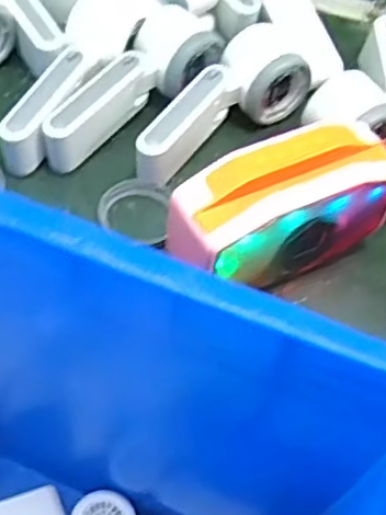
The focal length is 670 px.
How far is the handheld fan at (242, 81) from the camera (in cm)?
51.5
